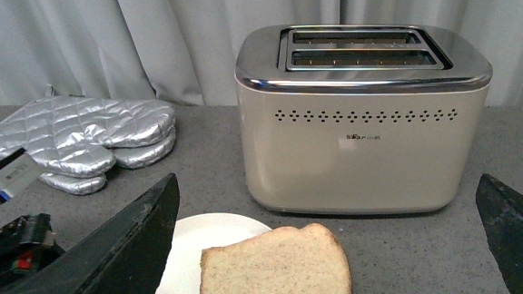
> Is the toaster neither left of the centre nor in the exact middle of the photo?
yes
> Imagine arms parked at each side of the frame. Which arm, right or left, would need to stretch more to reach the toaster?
left
